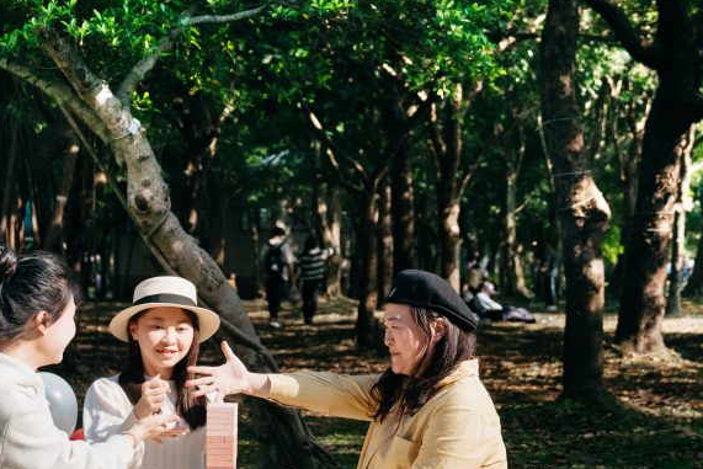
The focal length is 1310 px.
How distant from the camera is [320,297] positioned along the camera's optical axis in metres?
35.1

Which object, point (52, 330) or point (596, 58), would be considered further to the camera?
point (596, 58)

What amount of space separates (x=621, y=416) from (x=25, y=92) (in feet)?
25.0

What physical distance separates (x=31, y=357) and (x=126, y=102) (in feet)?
17.0

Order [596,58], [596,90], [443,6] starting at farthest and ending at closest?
[596,90] > [596,58] > [443,6]

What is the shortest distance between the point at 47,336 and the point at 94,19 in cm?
461

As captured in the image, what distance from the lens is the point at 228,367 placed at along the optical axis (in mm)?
5654

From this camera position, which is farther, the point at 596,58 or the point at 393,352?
the point at 596,58

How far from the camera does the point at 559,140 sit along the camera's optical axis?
44.8ft

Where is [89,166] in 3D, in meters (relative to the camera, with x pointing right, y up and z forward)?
(-3.64, 0.94, 18.20)

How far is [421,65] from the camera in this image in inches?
440

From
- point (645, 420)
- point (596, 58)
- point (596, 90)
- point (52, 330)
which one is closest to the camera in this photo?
point (52, 330)

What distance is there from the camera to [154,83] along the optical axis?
18.2m

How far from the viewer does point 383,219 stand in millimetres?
21452

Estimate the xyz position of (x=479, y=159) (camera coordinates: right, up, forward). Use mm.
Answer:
(2955, 1725, 30678)

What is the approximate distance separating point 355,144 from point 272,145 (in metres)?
5.88

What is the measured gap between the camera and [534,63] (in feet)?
78.4

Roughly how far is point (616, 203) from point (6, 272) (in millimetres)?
38396

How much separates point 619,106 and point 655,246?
53.3 ft

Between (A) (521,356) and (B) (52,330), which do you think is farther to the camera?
(A) (521,356)

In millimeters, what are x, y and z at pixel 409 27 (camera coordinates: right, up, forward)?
(436, 1565, 10114)

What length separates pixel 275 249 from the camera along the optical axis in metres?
25.6

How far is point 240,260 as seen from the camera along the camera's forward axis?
39999 mm
